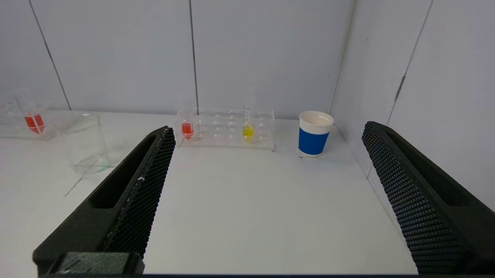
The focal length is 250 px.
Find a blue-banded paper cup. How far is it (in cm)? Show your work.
Position in the image: (315, 121)
Endpoints: (315, 157), (316, 111)
Size in pixels = sqrt((316 - 315)^2 + (157 - 111)^2) = 46 px
Physical size: about 10.9 cm
Depth = focal length * physical size / size in pixels = 250 * 10.9 / 46 = 59.2 cm
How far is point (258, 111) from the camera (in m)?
0.77
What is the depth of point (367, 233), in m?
0.42
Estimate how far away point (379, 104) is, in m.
0.50
